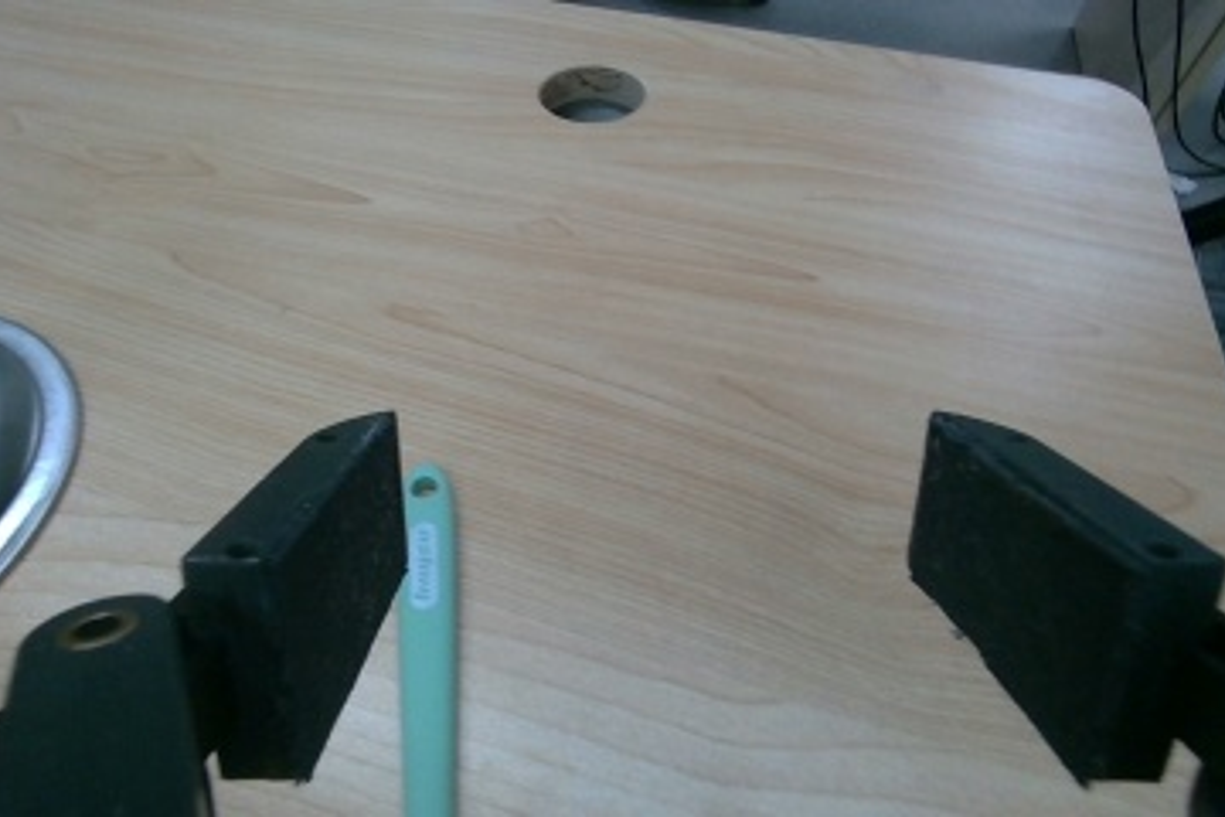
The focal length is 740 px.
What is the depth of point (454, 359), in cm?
24.5
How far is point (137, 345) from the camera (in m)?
0.248
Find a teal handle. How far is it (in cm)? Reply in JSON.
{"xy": [430, 583], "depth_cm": 19.2}
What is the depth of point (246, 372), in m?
0.241
